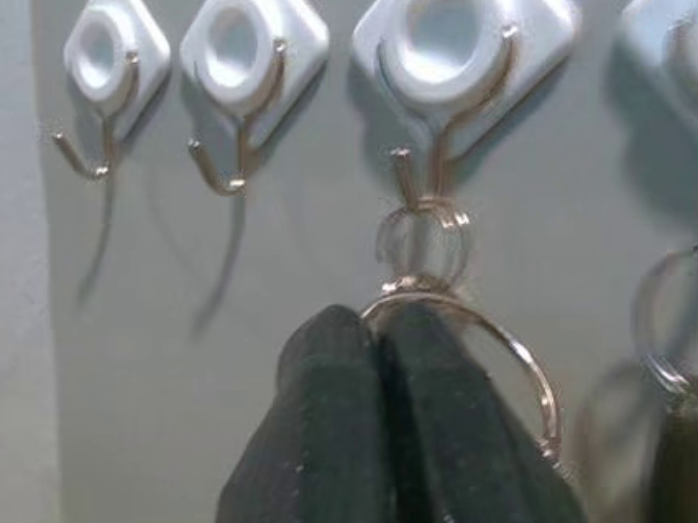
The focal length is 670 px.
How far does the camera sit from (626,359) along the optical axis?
13.2 cm

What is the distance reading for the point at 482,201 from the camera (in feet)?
0.475

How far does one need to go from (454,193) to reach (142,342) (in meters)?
0.125

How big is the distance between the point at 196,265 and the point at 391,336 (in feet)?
0.406

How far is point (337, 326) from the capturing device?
0.089m

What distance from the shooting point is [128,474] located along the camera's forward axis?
0.235 metres

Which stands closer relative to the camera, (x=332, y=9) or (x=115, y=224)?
(x=332, y=9)

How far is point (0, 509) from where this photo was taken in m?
0.304

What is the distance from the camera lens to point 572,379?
0.454ft

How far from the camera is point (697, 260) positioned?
4.85 inches

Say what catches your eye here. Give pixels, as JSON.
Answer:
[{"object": "thin key ring", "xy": [498, 361]}]

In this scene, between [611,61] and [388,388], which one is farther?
[611,61]

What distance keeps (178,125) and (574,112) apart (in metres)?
0.114

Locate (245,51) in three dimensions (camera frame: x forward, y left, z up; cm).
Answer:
(17.4, 2.7, 5.4)

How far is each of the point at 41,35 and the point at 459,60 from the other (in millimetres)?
162

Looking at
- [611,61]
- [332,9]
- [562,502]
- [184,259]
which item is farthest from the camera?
[184,259]

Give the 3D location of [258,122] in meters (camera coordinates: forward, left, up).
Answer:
(0.179, 0.024, 0.037)

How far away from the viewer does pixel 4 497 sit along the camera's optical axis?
30.0cm
